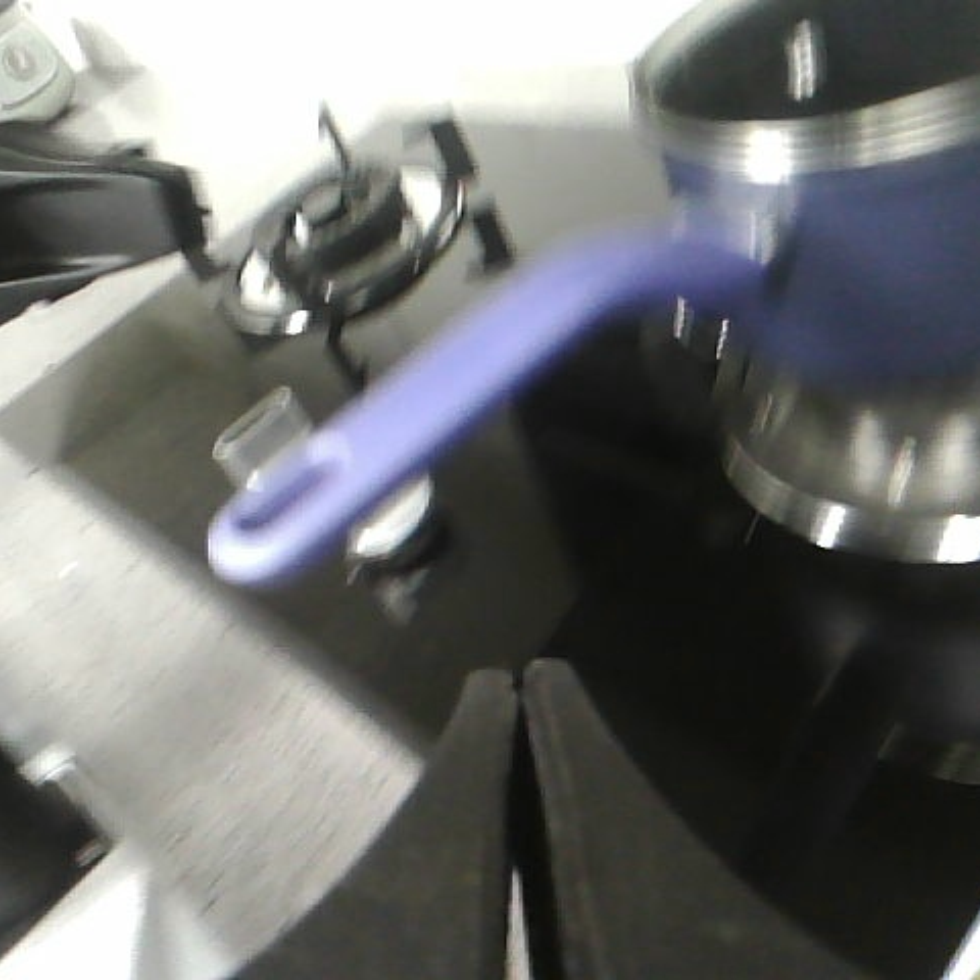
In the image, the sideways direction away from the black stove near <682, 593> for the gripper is left.
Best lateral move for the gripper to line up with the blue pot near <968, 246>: right.
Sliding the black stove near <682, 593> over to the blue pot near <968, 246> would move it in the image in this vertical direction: up.
